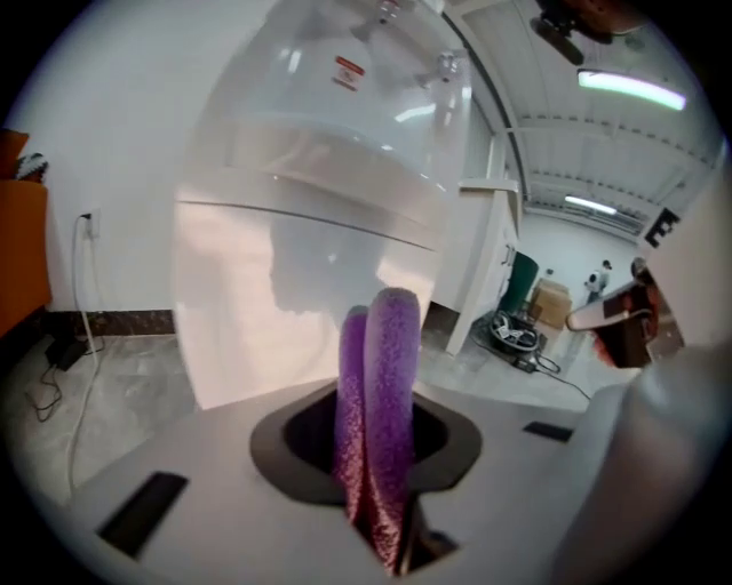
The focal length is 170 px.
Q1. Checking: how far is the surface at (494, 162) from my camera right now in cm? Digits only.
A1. 169.4

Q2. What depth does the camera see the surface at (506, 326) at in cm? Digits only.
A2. 83.5

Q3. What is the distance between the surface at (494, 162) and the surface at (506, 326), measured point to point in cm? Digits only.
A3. 236.0

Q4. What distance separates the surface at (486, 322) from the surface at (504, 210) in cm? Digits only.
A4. 74.0

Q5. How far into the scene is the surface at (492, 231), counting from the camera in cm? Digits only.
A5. 56.9

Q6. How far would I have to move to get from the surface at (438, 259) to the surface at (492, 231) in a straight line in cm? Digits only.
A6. 54.2

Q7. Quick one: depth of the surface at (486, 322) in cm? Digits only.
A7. 99.4

